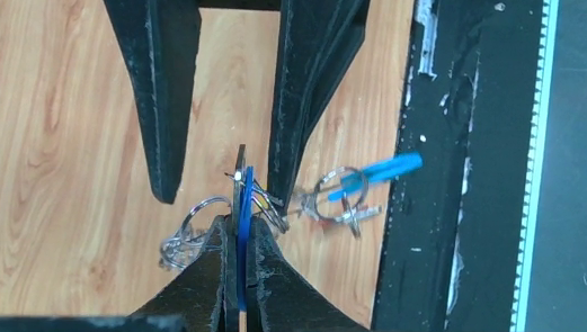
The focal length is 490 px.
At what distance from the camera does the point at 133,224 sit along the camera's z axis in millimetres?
483

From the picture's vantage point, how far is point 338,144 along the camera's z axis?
486 mm

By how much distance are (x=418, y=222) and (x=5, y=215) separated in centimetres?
42.5

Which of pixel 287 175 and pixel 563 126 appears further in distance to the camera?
pixel 563 126

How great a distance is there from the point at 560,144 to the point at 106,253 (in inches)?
17.72

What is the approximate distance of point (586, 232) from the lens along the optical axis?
18.16 inches

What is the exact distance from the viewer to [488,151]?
18.66 inches

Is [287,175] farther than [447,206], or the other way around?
[447,206]

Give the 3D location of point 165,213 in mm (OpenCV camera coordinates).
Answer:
(-131, 48, 484)

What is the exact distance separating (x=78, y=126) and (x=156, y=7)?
0.417m

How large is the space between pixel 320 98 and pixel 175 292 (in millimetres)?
90

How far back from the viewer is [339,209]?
477mm

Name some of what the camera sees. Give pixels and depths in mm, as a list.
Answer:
- blue tag (378, 173): 477 mm

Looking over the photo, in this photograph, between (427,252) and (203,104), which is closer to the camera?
(427,252)

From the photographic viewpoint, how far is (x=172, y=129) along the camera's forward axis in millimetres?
151

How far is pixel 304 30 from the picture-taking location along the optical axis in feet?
0.425

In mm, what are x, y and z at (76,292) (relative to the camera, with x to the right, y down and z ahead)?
(-222, 129, 476)

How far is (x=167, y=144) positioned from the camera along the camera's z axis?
0.146 m
